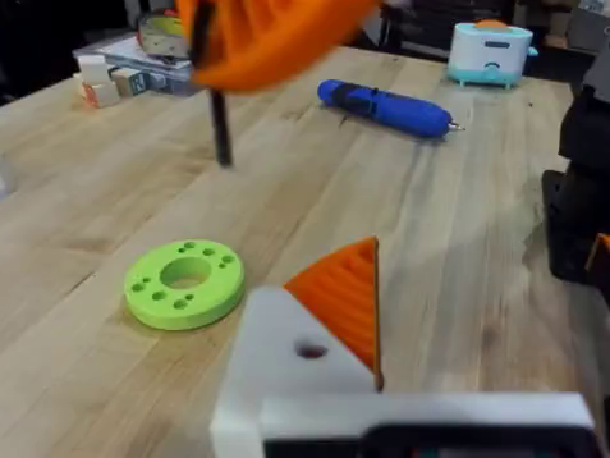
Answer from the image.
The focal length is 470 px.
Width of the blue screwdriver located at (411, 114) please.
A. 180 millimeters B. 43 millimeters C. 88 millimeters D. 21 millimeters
B. 43 millimeters
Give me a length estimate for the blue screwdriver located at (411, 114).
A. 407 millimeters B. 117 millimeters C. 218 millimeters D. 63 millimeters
C. 218 millimeters
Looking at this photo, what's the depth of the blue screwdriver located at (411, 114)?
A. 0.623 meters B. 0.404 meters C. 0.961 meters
A. 0.623 meters
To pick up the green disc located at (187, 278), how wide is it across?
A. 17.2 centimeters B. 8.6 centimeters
B. 8.6 centimeters
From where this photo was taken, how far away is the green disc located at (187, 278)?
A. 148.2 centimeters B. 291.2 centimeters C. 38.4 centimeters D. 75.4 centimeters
C. 38.4 centimeters
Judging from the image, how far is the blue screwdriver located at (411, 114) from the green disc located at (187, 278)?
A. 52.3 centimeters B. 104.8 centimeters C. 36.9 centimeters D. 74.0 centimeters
C. 36.9 centimeters
